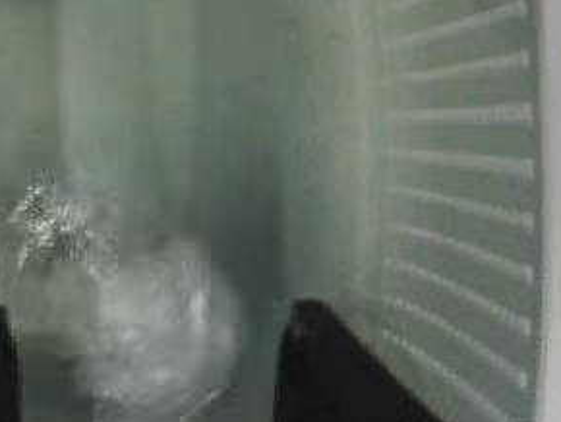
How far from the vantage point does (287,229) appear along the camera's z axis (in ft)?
0.943

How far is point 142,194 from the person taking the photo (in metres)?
0.281

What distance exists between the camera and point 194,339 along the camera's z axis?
287 millimetres

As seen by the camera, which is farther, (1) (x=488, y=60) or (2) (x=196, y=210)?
(2) (x=196, y=210)

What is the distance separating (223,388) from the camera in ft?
0.950

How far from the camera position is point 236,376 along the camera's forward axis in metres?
0.290

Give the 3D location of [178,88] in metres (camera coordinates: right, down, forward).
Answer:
(-0.030, -0.036, 0.280)

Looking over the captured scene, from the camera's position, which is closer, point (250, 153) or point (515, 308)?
point (515, 308)

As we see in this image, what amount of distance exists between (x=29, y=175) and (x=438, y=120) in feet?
0.387

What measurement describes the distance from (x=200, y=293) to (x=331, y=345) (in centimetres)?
18.2

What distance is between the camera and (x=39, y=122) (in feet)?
0.904

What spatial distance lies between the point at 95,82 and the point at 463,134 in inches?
4.25

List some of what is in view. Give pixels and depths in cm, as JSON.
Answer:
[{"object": "crumpled plastic sheet", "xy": [134, 314], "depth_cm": 28.5}]

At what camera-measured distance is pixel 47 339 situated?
284 millimetres

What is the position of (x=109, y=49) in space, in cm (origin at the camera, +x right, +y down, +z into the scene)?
(-5.1, -4.8, 27.6)

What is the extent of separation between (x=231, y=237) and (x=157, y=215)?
0.023 m

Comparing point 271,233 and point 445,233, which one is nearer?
point 445,233

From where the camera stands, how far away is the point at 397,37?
0.889 feet
